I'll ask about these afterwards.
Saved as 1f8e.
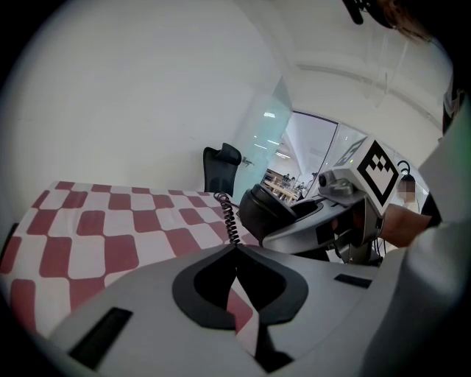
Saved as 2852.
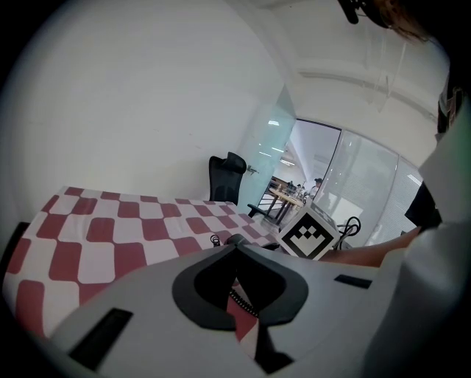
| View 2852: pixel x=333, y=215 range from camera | 1.429 m |
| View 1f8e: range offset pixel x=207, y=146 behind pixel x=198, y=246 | 0.805 m |
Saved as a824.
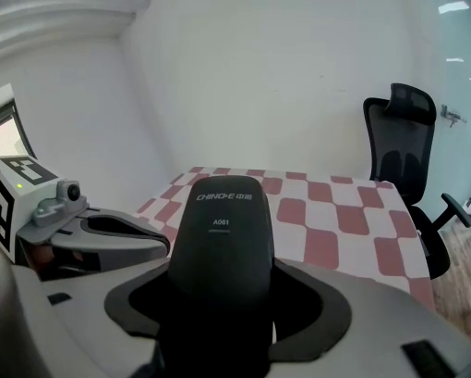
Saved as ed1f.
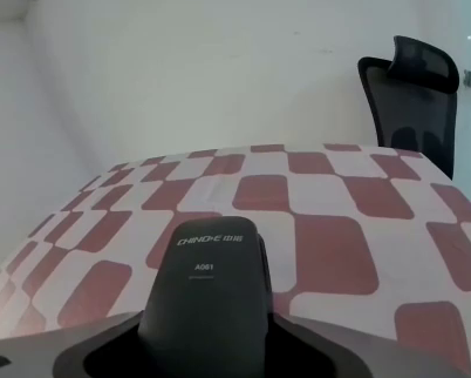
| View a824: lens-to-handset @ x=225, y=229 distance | 0.082 m |
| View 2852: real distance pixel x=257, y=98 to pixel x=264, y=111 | 0.217 m |
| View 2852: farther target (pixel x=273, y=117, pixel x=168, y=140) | pixel x=273, y=117 |
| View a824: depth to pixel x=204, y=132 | 1.075 m |
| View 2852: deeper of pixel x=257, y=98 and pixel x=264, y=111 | pixel x=264, y=111 |
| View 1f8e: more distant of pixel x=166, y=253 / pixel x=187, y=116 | pixel x=187, y=116 |
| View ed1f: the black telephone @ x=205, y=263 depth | 0.086 m |
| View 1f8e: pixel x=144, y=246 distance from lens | 0.173 m |
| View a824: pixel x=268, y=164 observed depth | 1.057 m |
